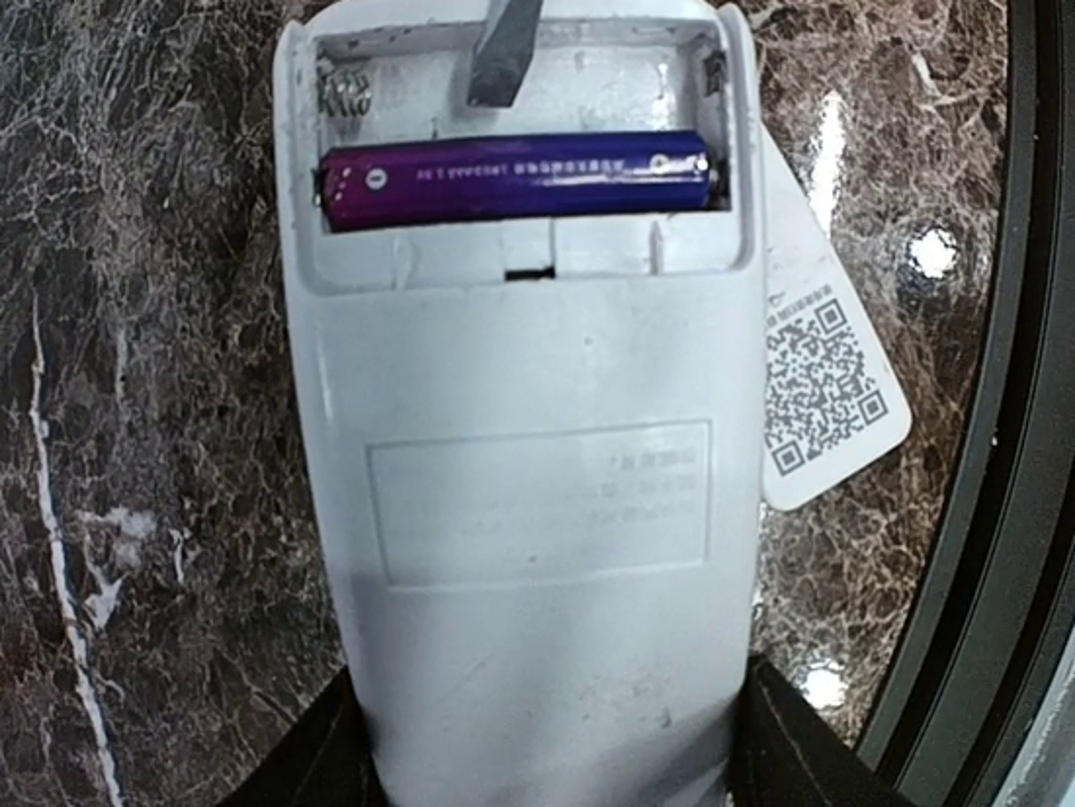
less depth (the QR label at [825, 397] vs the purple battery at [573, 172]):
the purple battery
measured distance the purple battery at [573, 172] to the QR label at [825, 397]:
7.3 centimeters
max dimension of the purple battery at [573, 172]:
4.4 centimeters
